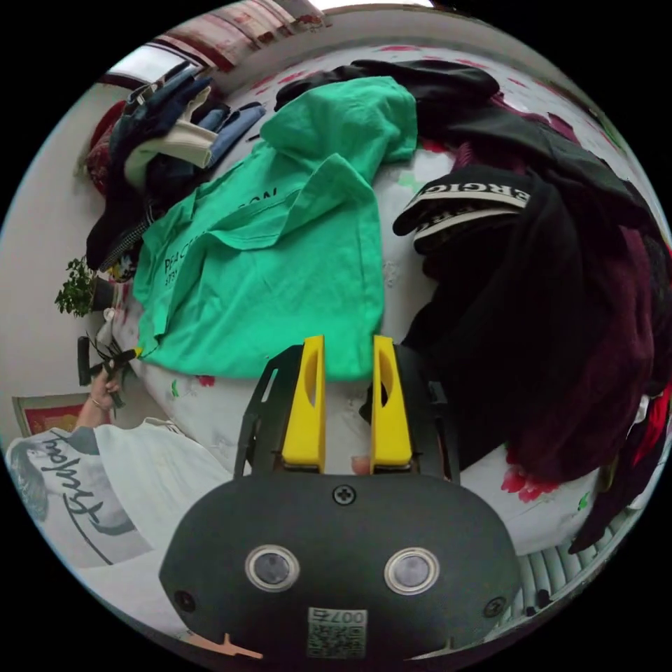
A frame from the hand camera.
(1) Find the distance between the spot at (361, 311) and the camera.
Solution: Somewhere near 24.4 centimetres.
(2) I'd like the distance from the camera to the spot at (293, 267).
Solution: That's 28.0 centimetres.
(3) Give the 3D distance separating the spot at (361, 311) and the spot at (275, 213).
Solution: Around 24.7 centimetres.
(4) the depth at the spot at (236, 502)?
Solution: 4.1 centimetres from the camera.
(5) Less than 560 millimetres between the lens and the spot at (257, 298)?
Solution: Yes.
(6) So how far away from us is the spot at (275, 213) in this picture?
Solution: Roughly 30.2 centimetres.
